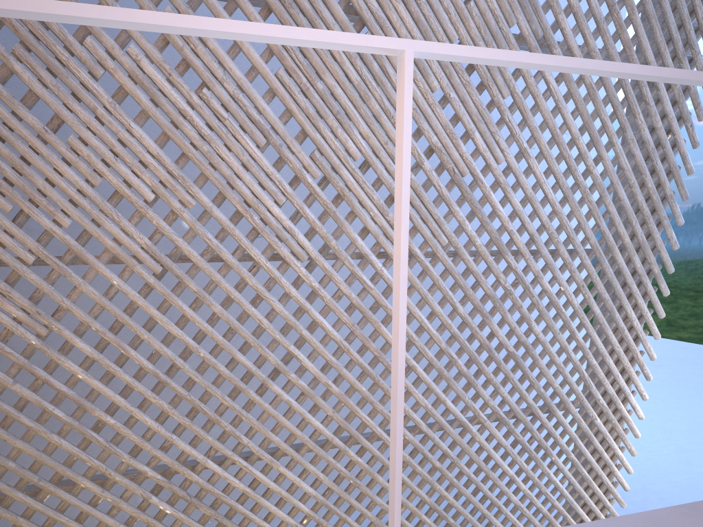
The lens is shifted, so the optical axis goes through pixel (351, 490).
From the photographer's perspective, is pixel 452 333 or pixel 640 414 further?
pixel 640 414

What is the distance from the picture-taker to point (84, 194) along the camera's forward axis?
1.78m

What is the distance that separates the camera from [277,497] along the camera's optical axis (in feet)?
12.4

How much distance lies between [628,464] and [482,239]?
5.47ft

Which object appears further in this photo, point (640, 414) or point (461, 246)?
point (640, 414)

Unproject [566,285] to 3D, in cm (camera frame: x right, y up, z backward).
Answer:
(101, 97, -266)

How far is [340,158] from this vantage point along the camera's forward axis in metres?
2.02

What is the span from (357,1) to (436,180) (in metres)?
0.61

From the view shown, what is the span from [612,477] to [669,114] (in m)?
1.84

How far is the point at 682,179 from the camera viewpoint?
2.73 m

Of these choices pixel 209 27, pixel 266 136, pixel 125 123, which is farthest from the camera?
pixel 266 136

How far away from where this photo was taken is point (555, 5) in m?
2.16

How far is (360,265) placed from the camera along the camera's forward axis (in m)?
2.25

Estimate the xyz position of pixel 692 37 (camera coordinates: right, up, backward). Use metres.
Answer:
(1.49, 1.98, -2.47)

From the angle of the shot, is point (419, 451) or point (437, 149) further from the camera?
point (419, 451)

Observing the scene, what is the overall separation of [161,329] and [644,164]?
2.54 meters

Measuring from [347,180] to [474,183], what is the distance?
610 mm

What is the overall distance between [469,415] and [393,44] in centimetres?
367

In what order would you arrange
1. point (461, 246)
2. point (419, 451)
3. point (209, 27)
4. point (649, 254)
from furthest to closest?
1. point (649, 254)
2. point (419, 451)
3. point (461, 246)
4. point (209, 27)

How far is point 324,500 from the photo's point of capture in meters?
2.50

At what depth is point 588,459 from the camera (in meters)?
3.16

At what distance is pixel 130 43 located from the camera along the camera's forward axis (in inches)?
104

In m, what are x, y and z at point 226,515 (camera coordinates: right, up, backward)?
(-0.53, -0.11, -2.39)
